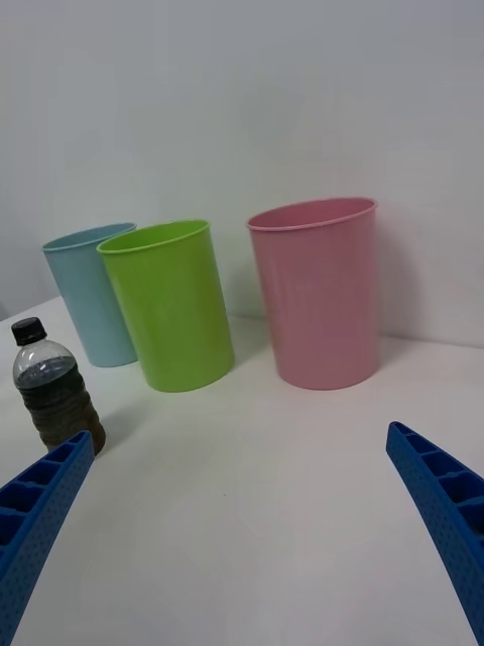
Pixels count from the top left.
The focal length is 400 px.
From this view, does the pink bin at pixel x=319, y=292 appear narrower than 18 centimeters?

yep

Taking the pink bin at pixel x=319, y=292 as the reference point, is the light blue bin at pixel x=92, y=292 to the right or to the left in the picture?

left

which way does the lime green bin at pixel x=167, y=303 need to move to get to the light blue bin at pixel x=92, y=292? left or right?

left

